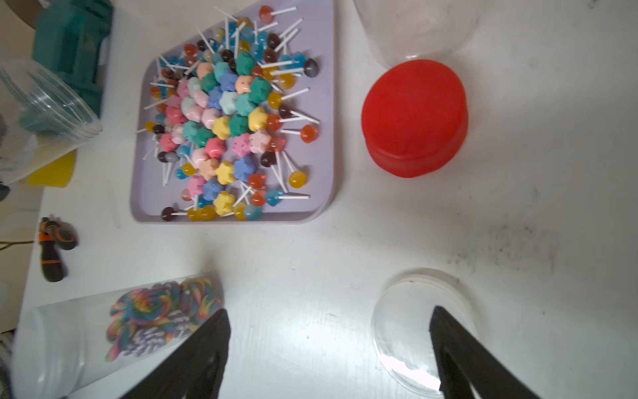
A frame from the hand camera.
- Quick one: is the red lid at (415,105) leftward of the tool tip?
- No.
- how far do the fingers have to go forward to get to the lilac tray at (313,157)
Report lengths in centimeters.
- 13.0 centimeters.
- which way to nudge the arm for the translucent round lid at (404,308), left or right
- Right.
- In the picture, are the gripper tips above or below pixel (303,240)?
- Below.
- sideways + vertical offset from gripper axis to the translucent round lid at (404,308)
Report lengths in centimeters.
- 5.5 centimeters to the right; 4.9 centimeters down.
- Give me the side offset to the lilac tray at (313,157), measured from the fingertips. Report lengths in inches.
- 0.4 inches to the left.
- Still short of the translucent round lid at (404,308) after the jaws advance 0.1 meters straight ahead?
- No.
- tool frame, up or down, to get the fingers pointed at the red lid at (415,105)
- Up.
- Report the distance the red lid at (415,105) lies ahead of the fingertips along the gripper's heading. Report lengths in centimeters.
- 8.6 centimeters.
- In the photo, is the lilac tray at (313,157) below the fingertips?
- No.
